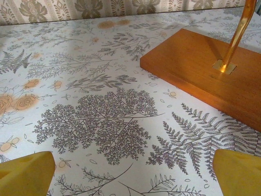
Tell me whether the brass stand seen at 238,33 sits left of the fingers.

No.

In this wrist-cam shot, should you move up or down to point straight at the brass stand seen at 238,33?

up

